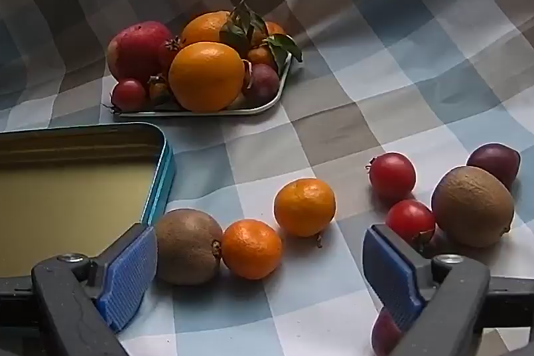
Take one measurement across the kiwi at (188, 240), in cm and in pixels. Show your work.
Actual span ≈ 4.9 cm
Edges: (187, 208), (190, 285)
Span in pixels = sqrt((190 - 187)^2 + (285 - 208)^2) = 77 px
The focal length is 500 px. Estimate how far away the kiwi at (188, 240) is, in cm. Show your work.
Depth = focal length * actual span / span in pixels = 500 * 4.9 / 77 = 31.8 cm
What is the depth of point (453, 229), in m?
0.286
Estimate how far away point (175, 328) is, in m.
0.280
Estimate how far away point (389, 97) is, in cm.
43.1
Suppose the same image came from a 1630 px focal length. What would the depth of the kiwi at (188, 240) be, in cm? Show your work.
Depth = focal length * actual span / span in pixels = 1630 * 4.9 / 77 = 103.7 cm
